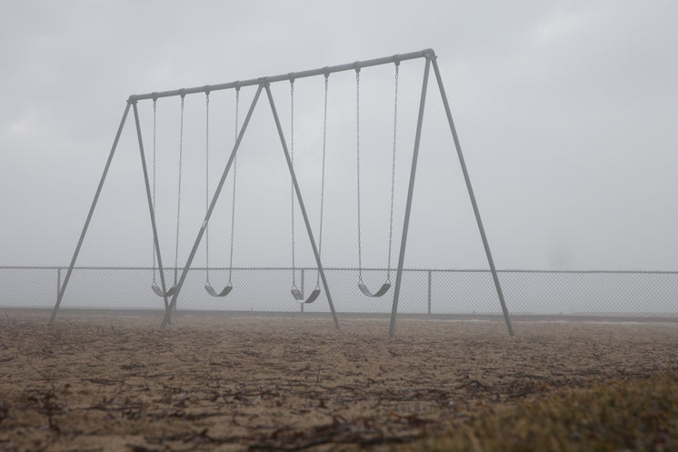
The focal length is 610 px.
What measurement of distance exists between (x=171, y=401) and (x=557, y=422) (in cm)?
219

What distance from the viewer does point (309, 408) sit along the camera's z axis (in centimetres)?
346

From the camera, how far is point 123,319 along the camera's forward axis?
1173 cm

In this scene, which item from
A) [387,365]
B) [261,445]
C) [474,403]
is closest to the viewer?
[261,445]

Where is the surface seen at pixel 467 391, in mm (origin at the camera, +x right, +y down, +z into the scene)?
(857, 1103, 4055)

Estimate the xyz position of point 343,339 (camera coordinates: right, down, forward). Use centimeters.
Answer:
(6, 142, 758)

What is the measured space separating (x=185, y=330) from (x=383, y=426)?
6174mm

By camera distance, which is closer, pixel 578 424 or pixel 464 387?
pixel 578 424

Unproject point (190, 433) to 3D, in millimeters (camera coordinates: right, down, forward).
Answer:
(-719, 1003, 2943)

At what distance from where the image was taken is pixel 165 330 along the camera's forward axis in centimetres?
861

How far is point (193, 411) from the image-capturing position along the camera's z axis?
3381mm

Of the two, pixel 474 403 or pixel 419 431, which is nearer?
pixel 419 431

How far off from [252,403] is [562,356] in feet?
12.4

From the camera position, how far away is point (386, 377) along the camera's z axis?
4.57 meters

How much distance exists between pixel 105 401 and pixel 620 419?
2.84 metres

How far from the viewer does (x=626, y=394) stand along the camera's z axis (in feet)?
11.3

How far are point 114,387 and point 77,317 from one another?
8.81m

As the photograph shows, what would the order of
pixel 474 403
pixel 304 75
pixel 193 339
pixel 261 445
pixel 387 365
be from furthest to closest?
pixel 304 75, pixel 193 339, pixel 387 365, pixel 474 403, pixel 261 445

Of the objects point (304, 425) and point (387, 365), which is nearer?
point (304, 425)

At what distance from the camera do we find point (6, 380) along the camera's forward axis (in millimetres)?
4406

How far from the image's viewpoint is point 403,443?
104 inches

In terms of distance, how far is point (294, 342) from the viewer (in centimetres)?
711

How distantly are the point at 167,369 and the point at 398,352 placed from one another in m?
2.39
